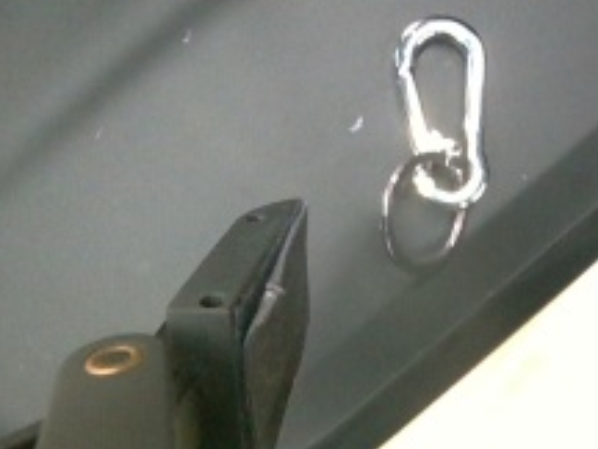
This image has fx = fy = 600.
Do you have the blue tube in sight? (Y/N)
N
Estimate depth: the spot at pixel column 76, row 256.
It's roughly 16.2 centimeters from the lens.
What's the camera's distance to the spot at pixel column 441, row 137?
It's 15.2 centimeters away.
